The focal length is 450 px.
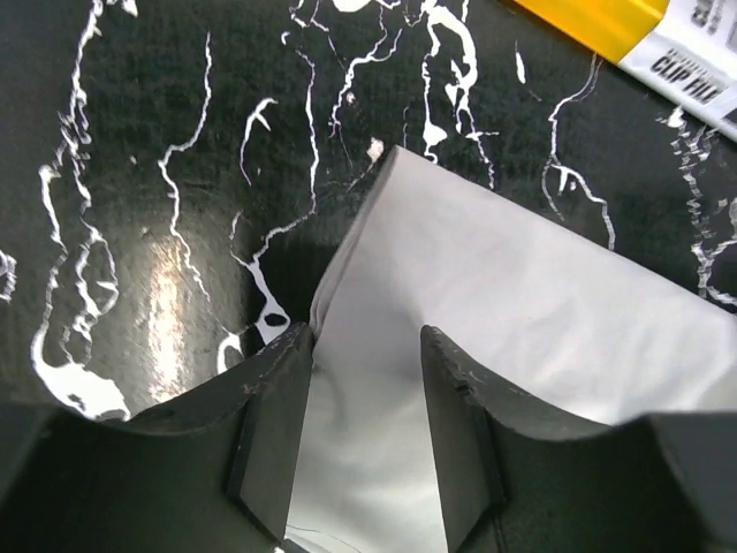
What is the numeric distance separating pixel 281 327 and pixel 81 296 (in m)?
0.062

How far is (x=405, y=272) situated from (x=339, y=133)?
5.1 centimetres

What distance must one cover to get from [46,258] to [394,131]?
116 mm

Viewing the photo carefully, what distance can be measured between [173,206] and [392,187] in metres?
0.070

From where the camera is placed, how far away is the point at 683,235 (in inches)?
6.94

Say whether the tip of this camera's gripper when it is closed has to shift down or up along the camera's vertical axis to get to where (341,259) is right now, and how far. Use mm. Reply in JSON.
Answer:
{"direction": "up", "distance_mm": 26}

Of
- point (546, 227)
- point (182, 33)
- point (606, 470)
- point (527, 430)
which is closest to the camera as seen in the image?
point (606, 470)

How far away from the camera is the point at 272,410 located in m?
0.099

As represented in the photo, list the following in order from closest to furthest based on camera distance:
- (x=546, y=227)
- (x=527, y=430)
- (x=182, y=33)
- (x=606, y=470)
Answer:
1. (x=606, y=470)
2. (x=527, y=430)
3. (x=182, y=33)
4. (x=546, y=227)

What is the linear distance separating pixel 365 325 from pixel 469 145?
72mm

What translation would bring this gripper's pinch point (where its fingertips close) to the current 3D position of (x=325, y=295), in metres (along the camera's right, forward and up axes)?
(-0.013, 0.002, 0.014)

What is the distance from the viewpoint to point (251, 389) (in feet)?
0.297

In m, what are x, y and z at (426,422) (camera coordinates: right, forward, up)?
(0.020, 0.159, -0.050)

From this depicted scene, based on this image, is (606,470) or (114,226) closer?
(606,470)

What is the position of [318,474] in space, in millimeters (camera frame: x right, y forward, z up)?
(-18, 154, -67)

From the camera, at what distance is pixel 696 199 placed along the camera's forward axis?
175 millimetres

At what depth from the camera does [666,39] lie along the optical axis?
0.148 metres

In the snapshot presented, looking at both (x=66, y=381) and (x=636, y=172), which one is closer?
(x=66, y=381)

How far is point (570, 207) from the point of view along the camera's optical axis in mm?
165

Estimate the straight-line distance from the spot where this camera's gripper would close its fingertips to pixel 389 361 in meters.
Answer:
0.013

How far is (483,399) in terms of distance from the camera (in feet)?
0.287

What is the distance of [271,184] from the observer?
14.4 cm

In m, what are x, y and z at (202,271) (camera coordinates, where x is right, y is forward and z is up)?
(-0.054, 0.143, 0.003)

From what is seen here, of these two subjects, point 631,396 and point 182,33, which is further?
point 631,396

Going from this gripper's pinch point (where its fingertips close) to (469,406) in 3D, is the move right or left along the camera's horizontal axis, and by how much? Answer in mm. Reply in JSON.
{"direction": "right", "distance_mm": 21}

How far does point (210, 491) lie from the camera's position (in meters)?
0.061

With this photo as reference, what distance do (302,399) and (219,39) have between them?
11.5cm
